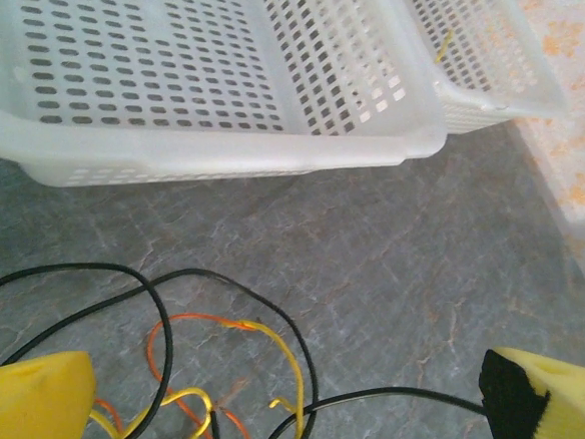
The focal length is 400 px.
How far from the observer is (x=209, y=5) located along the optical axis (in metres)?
0.32

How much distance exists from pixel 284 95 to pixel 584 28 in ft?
1.65

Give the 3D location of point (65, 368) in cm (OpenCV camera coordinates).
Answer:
(-4.9, 3.2, 8.2)

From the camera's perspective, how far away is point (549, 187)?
62.3 centimetres

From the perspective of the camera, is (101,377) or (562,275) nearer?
(101,377)

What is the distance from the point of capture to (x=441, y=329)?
343 mm

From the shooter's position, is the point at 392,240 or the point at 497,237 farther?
the point at 497,237

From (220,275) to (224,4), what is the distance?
23.3 cm

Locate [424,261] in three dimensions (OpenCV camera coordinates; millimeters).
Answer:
(121, 38, 364)

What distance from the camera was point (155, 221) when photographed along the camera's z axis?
23.4 centimetres

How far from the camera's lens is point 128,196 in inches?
9.05

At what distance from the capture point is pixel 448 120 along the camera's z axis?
0.39 meters

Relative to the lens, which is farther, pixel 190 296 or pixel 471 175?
pixel 471 175

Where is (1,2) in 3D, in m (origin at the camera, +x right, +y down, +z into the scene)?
(-0.166, -0.124, 0.219)

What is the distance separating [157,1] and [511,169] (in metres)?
0.49

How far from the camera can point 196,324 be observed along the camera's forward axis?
0.23m

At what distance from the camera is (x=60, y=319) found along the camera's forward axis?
0.19 meters

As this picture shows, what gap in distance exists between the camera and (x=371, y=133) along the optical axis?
10.97 inches

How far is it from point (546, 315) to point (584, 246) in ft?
0.74

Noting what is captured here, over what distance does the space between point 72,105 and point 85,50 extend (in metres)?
0.04

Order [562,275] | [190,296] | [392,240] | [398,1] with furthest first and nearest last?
[562,275], [392,240], [398,1], [190,296]

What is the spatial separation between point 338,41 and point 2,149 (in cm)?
25.2

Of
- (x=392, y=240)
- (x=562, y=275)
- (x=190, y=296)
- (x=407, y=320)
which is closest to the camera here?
(x=190, y=296)
